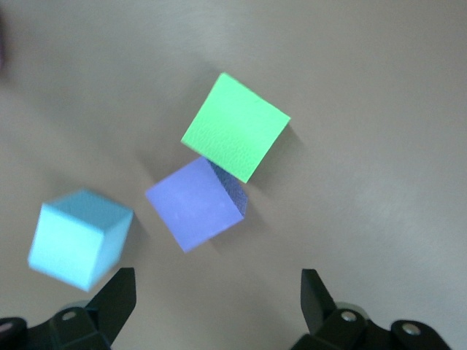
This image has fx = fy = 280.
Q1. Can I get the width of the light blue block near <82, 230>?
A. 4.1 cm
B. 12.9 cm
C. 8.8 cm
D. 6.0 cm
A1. C

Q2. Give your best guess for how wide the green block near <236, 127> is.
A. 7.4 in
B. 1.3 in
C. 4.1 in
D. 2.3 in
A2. D

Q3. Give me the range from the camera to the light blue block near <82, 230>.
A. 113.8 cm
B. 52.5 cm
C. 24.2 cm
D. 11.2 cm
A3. C

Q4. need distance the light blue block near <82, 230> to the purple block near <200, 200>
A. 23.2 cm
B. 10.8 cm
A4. B

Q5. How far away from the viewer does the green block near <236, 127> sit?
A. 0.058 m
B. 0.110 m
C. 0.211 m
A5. C

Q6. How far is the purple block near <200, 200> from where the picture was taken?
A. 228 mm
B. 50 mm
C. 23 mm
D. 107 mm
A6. A

